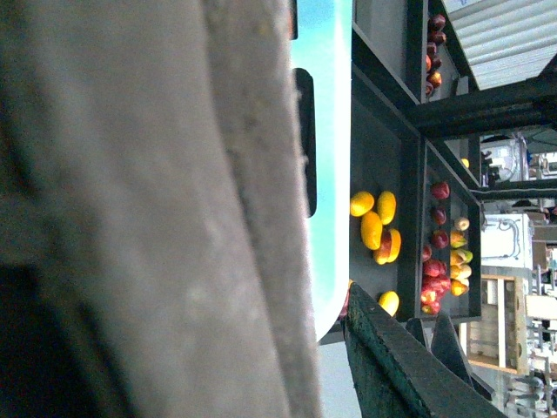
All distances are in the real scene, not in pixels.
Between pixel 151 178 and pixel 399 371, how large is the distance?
60 millimetres

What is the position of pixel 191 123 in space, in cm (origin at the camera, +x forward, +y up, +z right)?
(6.8, 1.8, -1.7)

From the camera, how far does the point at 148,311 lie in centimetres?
6.1

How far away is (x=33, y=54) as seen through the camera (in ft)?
0.195

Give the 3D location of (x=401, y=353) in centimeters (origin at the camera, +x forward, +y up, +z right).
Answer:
(7.0, -2.9, 2.5)

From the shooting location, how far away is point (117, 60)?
0.200ft

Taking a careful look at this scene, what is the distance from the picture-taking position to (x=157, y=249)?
0.206ft

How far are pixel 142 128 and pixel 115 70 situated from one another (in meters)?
0.011

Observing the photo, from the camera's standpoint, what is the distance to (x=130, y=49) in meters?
0.062

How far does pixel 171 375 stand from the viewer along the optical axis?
6.0cm

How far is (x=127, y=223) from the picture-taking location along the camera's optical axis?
0.061 m

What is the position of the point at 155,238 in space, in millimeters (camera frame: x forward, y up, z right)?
(63, -4, -22)

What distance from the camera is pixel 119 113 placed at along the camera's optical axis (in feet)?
0.201

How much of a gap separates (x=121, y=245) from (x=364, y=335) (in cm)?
5.9

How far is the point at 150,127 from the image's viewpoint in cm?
6.3

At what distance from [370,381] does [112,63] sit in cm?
8.3
